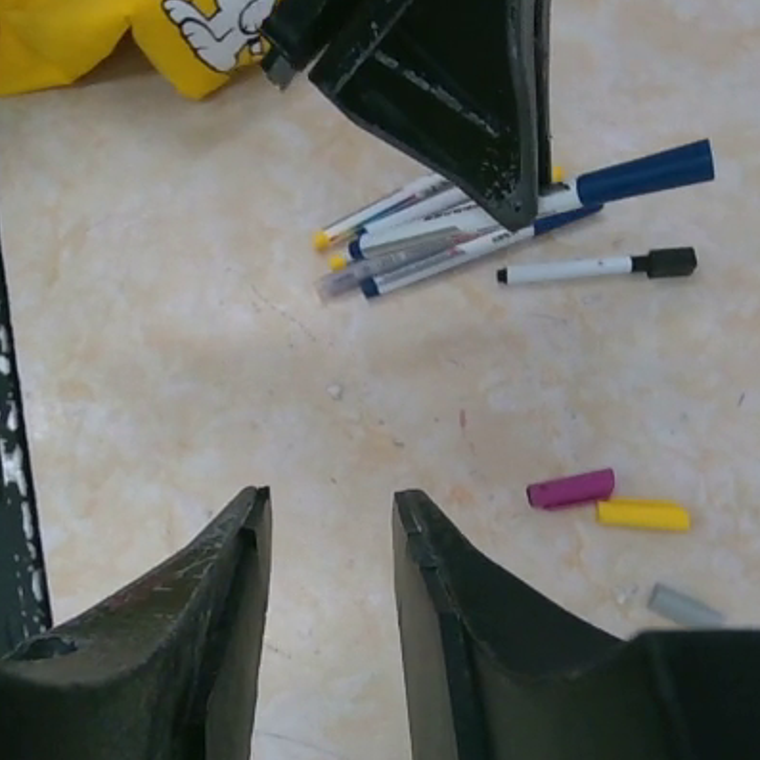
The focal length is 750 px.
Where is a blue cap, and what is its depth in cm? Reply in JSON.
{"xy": [688, 165], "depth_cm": 21.9}
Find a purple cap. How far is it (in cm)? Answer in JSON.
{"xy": [590, 487], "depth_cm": 35.7}
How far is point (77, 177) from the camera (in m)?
0.456
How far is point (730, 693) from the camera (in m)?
0.033
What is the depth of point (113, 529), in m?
0.377
